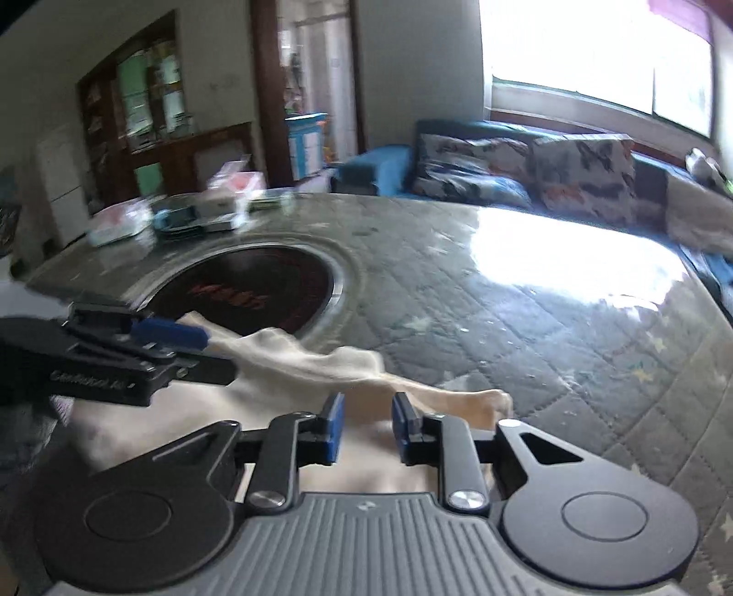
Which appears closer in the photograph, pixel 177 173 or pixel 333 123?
pixel 177 173

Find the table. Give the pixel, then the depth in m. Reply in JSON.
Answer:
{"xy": [527, 311], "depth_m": 0.291}

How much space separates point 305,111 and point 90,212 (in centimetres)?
316.8

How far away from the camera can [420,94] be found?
1.747 metres

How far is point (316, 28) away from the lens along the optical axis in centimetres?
312.7

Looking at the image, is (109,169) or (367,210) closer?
(367,210)

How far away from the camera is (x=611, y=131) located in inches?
69.65

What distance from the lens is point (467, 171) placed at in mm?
1608

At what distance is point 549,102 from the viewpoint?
73.90 inches

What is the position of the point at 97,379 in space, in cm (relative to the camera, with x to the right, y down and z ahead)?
(-11.7, 2.6, 11.2)

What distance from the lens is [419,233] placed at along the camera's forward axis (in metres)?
0.438

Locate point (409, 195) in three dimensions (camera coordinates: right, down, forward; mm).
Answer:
(208, -610, 1581)

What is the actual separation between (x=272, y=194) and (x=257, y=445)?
1.936 ft

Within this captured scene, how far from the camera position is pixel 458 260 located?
37.3 cm

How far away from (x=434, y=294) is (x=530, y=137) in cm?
179.9

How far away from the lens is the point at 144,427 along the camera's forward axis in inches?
7.35

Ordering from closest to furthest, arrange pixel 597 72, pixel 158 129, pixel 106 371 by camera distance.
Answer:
pixel 106 371
pixel 597 72
pixel 158 129

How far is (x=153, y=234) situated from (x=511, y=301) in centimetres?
60.9
